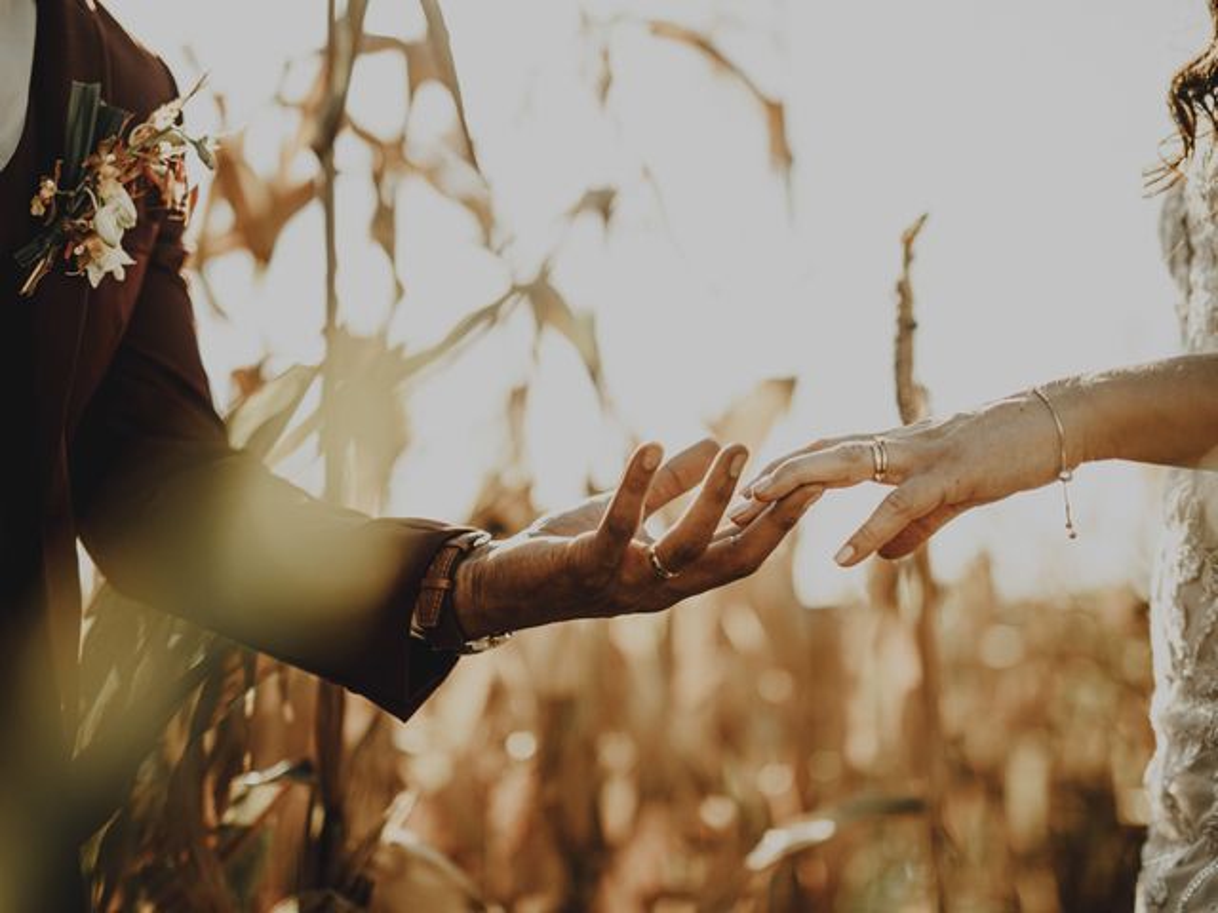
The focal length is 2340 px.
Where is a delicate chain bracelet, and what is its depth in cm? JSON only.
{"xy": [1060, 459], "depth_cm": 108.8}
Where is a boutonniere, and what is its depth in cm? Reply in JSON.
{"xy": [107, 185], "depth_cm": 115.6}
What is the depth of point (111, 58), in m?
1.237
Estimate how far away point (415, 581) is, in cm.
115.8
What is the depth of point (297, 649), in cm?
118.9
